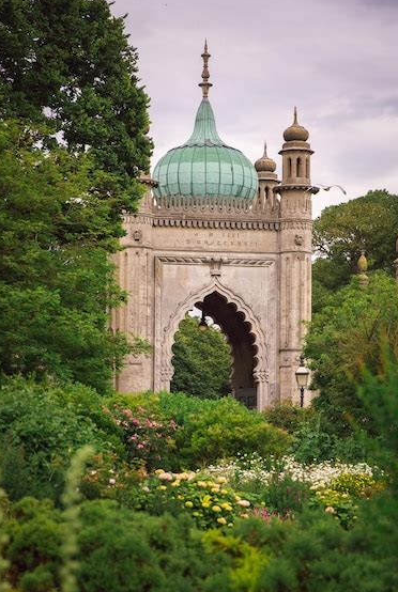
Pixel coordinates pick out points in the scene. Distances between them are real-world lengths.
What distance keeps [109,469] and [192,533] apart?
3748 millimetres

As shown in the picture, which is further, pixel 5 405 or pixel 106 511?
pixel 5 405

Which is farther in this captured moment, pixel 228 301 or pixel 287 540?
pixel 228 301

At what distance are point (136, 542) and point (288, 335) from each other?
1369 inches

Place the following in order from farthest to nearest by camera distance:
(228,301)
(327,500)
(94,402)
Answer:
(228,301)
(94,402)
(327,500)

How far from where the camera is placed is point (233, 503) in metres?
12.3

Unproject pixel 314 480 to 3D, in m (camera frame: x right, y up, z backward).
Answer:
(1.53, -2.45, -15.40)

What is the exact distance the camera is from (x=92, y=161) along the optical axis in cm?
2446

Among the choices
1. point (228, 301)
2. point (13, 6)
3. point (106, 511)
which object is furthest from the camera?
point (228, 301)

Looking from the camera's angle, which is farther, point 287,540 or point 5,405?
point 5,405

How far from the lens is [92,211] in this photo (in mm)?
23039

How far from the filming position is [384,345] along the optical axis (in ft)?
25.2

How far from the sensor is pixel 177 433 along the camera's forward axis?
66.0 ft

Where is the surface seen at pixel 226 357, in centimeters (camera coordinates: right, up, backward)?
(162, -366, -6906)

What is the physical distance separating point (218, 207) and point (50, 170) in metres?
21.6

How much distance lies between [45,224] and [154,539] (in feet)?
40.0

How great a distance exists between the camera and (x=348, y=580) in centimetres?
777

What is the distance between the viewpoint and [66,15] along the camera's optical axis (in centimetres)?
2641

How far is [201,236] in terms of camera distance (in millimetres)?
42654

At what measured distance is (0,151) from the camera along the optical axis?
843 inches

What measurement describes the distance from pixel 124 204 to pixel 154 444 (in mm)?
8979

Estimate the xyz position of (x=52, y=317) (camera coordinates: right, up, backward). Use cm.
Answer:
(-247, -37, -1965)

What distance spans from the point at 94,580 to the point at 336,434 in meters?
14.8
